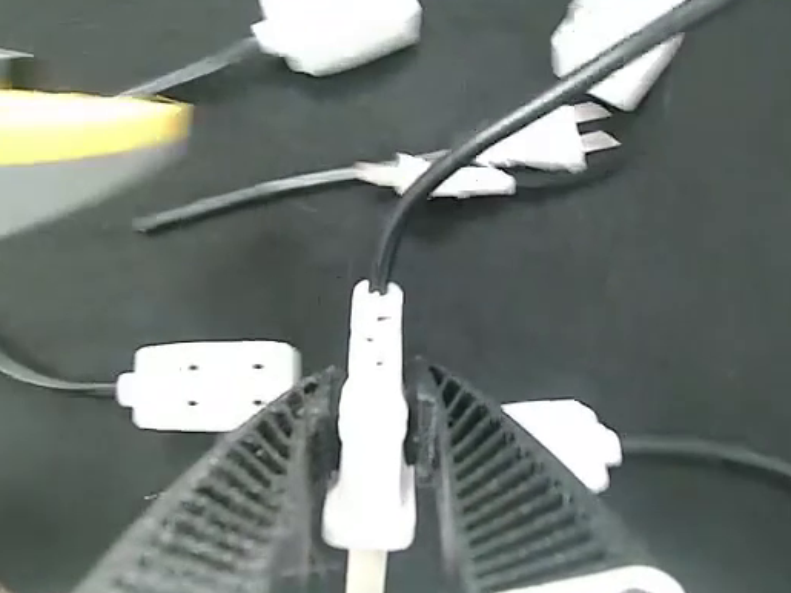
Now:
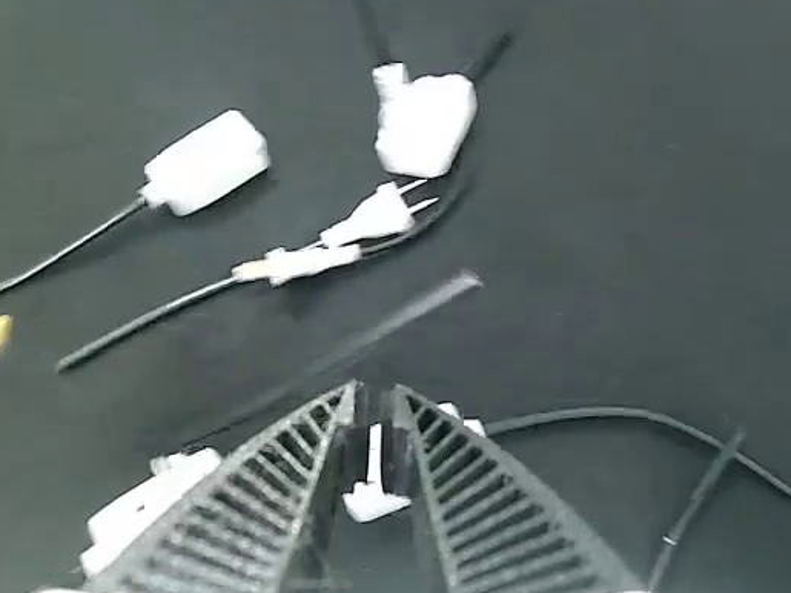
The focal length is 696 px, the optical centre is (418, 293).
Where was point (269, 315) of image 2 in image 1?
[388, 230]
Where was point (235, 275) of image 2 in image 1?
[356, 171]
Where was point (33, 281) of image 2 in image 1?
hidden
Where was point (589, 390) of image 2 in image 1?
[743, 427]
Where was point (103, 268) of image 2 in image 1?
[202, 115]
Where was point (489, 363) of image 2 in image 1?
[634, 361]
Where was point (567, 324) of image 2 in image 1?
[738, 342]
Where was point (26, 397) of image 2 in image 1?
[90, 249]
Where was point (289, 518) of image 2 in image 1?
on the gripper
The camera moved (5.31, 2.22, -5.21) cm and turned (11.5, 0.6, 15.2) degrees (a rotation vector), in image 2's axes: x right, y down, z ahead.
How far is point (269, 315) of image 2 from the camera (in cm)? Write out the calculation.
Match in image 1: (388, 230)
Lens distortion: small
Corrected for the turn = (388, 230) rotated by (-11.5, -0.6, -15.2) degrees = (384, 380)
Shift in x = 384 - 269 = 115 px
Pixels from centre = 384 - 418 = -34 px
Depth = (focal length · move right - pixels from centre · move ahead) / shift = (696 · 5.31 - (-34) · (-5.21)) / 115 = (3695.76 - 177.14) / 115 = 3518.62 / 115 = 30.6 cm
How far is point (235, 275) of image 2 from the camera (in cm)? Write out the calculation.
Match in image 1: (356, 171)
Lens distortion: small
Corrected for the turn = (356, 171) rotated by (-11.5, -0.6, -15.2) degrees = (338, 331)
Shift in x = 338 - 235 = 103 px
Pixels from centre = 338 - 418 = -80 px
Depth = (focal length · move right - pixels from centre · move ahead) / shift = (696 · 5.31 - (-80) · (-5.21)) / 103 = (3695.76 - 416.8) / 103 = 3278.96 / 103 = 31.8 cm
